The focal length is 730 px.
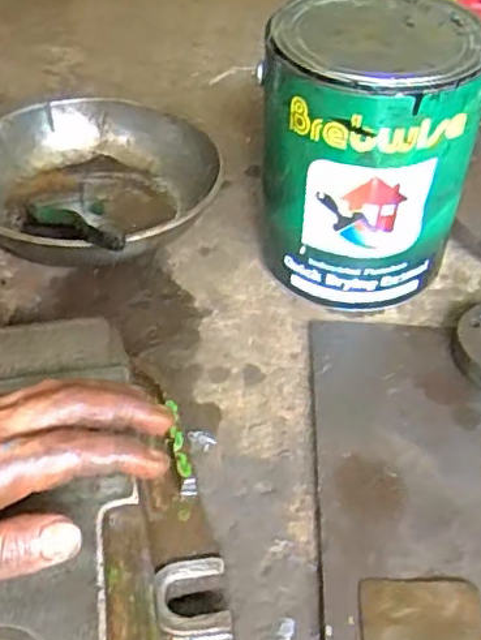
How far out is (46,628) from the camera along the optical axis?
0.980 feet

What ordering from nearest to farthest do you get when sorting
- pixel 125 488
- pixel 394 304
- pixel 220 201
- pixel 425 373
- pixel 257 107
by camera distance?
pixel 125 488, pixel 425 373, pixel 394 304, pixel 220 201, pixel 257 107

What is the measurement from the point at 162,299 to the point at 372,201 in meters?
0.203

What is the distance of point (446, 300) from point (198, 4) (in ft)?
2.109

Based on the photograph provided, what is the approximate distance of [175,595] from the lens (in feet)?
1.414

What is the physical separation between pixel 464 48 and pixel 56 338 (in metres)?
0.337

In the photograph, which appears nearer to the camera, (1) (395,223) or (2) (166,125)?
(1) (395,223)

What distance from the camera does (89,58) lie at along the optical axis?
961 millimetres

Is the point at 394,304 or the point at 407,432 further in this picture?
the point at 394,304

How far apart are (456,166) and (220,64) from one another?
497 millimetres

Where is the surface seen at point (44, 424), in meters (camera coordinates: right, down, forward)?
(-0.082, 0.044, 0.306)

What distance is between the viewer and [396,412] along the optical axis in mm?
528

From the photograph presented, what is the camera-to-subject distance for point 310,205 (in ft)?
1.790

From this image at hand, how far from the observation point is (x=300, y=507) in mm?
484

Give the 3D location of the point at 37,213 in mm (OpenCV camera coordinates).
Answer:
(-186, -98, 660)

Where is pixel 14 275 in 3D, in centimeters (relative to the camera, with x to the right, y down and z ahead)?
(-20.5, -4.0, 65.7)

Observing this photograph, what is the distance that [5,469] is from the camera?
0.934 feet

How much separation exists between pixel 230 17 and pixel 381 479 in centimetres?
71.0

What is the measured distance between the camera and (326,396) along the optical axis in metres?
0.540

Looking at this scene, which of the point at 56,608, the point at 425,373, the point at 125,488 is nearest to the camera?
the point at 56,608

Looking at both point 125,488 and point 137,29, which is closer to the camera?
point 125,488

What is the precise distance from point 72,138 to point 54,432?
542 mm

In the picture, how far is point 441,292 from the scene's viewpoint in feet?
2.071
